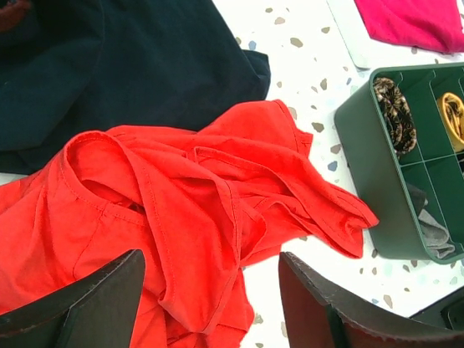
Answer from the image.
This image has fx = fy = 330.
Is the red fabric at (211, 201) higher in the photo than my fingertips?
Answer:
Yes.
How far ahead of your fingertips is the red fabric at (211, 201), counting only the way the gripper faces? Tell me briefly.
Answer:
10 cm from the fingertips.
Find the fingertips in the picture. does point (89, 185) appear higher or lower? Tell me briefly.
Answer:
In the picture, point (89, 185) appears higher than the fingertips.
